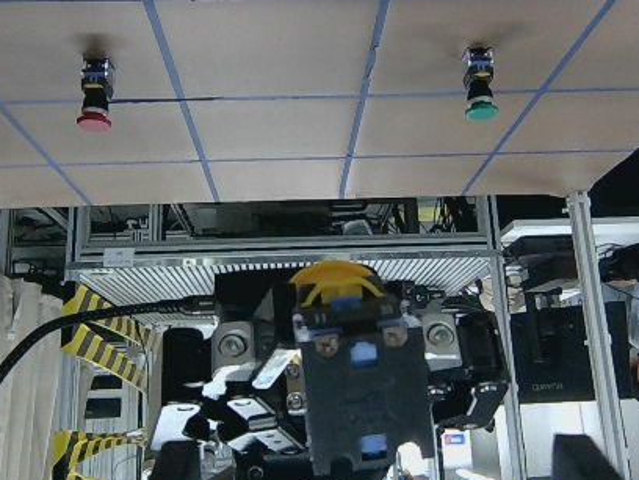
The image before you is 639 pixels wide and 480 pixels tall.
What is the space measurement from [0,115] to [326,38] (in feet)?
1.586

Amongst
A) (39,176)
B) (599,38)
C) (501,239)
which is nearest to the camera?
(599,38)

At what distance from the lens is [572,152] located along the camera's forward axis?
3.919 ft

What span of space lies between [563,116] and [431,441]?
2.992ft

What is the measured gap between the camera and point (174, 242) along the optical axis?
6.688 feet

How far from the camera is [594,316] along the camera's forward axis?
1.440 meters

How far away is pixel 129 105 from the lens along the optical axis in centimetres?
96.6

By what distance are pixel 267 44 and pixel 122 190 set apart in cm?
61.5

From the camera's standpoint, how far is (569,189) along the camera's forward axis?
139.5cm

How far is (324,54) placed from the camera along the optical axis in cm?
84.0

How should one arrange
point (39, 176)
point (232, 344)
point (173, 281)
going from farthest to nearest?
point (173, 281) > point (39, 176) > point (232, 344)

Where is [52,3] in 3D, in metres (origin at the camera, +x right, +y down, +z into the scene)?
(-0.270, -0.238, 0.719)

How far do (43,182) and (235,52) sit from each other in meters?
0.603

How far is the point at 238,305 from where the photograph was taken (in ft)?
0.919

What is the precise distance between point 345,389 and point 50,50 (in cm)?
71.7

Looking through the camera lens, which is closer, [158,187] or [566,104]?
[566,104]

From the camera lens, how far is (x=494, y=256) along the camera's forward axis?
2.002 meters

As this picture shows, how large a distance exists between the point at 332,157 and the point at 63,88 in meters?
0.445

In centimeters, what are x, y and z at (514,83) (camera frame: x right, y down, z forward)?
(25.3, -20.2, 93.1)

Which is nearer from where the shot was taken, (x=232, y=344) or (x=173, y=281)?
(x=232, y=344)

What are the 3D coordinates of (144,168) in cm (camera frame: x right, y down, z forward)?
(-29.5, -12.1, 121.7)

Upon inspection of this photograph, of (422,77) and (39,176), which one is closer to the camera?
(422,77)

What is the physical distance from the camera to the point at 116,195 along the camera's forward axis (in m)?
1.351
